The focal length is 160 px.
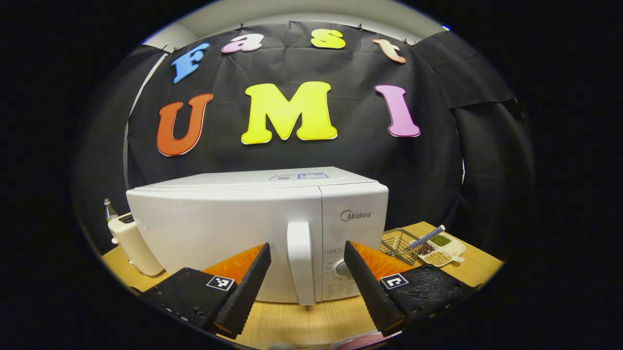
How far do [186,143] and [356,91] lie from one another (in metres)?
0.702

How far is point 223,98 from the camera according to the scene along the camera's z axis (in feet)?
1.510

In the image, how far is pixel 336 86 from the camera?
51.5 centimetres

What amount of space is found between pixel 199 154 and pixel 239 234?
48.4 centimetres

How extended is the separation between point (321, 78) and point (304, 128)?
0.880ft

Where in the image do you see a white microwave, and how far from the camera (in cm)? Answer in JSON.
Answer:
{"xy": [219, 228], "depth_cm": 13.5}

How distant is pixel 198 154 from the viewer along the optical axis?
455 millimetres

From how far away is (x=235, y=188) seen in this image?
0.509ft

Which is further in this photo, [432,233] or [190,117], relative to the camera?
[190,117]

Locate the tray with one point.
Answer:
(357, 342)

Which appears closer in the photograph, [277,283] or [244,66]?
[277,283]

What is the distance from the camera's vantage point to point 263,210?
0.136 m

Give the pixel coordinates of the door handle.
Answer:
(300, 262)

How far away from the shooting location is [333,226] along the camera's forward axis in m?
0.138

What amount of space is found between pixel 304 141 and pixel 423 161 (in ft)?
1.635

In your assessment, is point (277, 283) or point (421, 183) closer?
point (277, 283)

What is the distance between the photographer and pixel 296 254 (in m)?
0.118

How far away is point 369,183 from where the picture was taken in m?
0.150

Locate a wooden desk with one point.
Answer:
(301, 323)

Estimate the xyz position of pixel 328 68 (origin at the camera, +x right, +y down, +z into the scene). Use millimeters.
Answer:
(79, -528, 506)

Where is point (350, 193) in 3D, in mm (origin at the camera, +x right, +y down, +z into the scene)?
(37, 16, 135)
